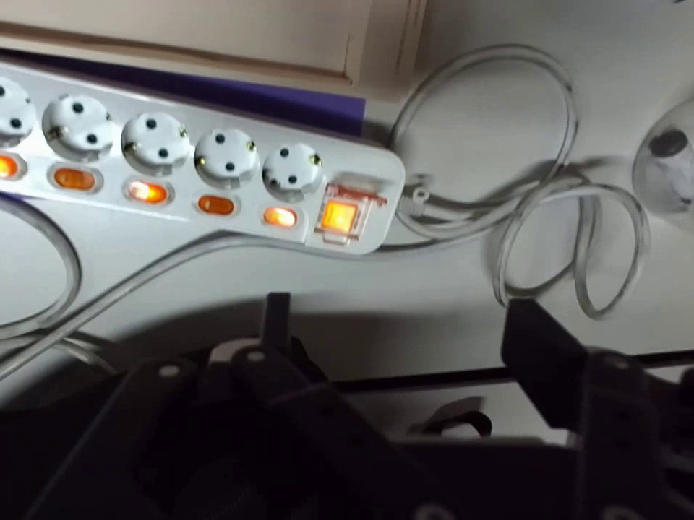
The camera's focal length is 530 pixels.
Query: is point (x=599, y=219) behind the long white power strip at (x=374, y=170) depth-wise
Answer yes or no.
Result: Yes.
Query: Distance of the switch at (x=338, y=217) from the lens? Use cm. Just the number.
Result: 35.3
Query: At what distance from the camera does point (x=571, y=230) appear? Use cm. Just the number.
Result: 45.8
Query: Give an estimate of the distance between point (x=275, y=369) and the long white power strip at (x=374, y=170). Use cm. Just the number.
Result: 24.6
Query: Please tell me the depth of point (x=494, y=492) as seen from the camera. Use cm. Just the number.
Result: 8.6
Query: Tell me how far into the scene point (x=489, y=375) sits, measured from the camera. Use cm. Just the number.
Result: 50.7
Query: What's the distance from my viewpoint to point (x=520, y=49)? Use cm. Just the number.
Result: 37.7
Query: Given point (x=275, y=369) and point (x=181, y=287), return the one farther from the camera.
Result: point (x=181, y=287)
